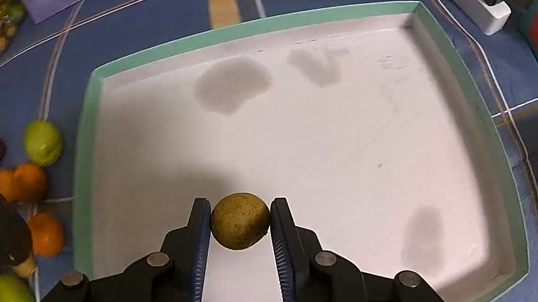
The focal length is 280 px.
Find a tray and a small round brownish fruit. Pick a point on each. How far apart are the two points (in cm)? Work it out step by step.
Tray: pixel (85, 140), depth ≈ 19.2 cm
Small round brownish fruit: pixel (240, 227), depth ≈ 10.4 cm
Offset across the image ≈ 12.0 cm
Depth offset = 19.2 - 10.4 = 8.8 cm
Total distance = √(offset across the image² + depth offset²) = √(12.0² + 8.8²) = 14.9 cm
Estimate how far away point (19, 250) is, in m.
0.100
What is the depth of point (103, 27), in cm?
28.3
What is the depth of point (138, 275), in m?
0.067
